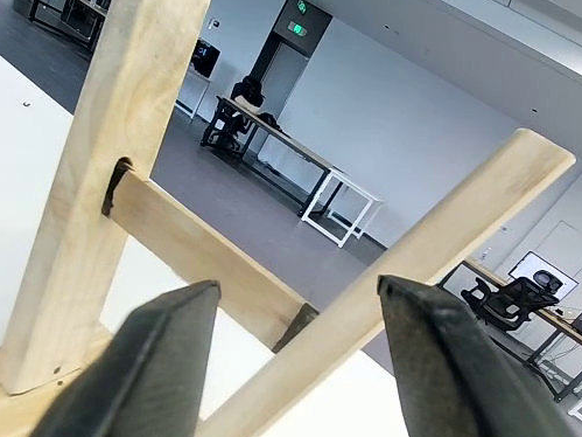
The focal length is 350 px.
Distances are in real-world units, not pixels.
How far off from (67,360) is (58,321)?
0.109 feet

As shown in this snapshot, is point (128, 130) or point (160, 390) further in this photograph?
point (128, 130)

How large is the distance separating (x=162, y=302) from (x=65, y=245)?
0.128 meters

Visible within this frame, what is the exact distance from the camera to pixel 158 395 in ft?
0.207

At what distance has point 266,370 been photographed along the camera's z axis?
0.148 meters

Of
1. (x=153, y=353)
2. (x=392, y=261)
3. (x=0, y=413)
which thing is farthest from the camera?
(x=0, y=413)

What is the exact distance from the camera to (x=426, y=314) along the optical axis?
0.223 ft

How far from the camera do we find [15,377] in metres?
0.190

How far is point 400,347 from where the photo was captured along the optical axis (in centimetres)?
8.0

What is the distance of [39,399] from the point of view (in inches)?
7.77

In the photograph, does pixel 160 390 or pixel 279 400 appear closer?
pixel 160 390

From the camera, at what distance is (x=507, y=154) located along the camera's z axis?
0.402 ft

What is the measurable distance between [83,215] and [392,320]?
157mm

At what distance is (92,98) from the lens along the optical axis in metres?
0.163

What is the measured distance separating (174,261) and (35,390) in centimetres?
12.1

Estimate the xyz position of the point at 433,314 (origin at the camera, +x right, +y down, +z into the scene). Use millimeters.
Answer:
(28, 19, 67)

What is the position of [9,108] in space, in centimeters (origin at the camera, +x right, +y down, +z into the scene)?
(-38.3, -15.0, 51.8)

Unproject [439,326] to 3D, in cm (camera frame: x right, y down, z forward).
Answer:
(2.8, 2.0, 6.4)

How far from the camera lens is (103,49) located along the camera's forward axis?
0.521 ft

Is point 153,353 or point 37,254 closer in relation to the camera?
point 153,353

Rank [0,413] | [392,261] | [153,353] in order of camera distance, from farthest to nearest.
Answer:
[0,413], [392,261], [153,353]

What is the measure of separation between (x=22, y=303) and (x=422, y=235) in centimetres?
19.8

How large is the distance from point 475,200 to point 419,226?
0.070 ft
